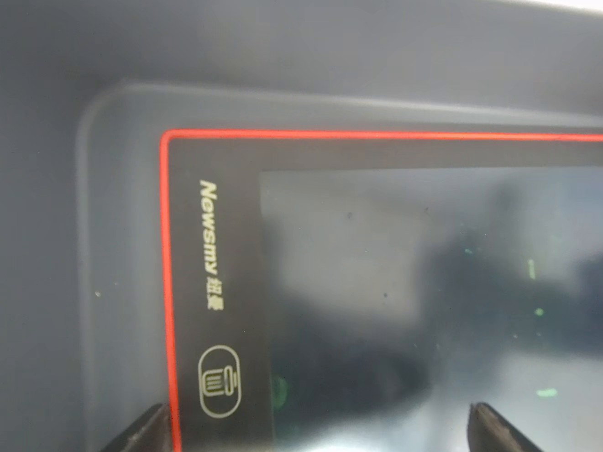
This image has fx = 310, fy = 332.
Is the gap between the fingertips and the tablet at <400, 276> smaller than 3 inches?
A: Yes
B: No
Answer: A
